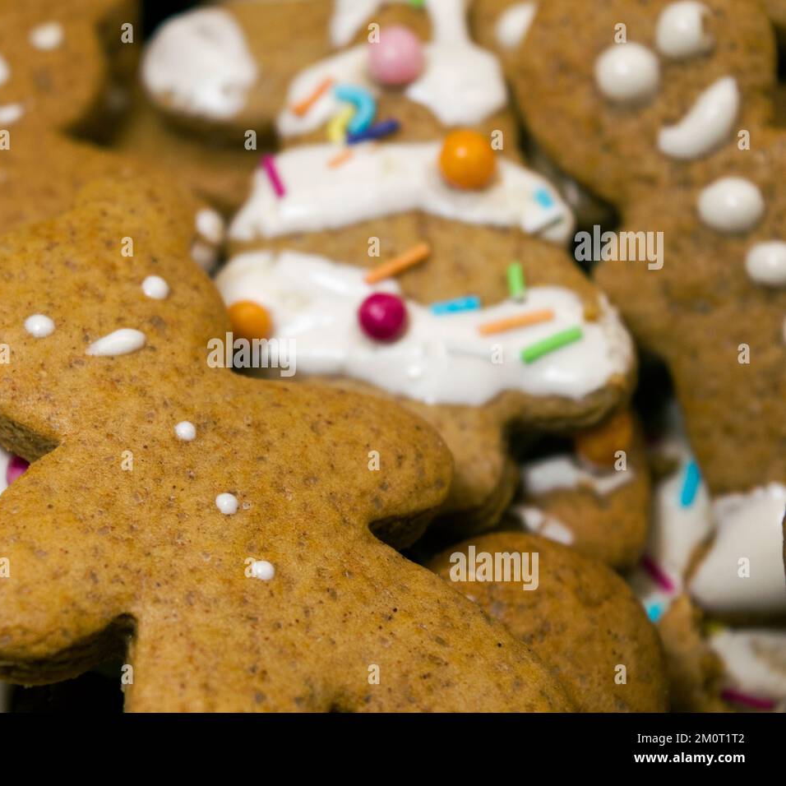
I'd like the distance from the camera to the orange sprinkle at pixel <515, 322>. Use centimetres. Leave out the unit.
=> 16.3
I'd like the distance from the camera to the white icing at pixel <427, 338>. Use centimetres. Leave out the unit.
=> 16.2
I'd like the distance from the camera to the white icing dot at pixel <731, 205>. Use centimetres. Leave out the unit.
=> 16.3
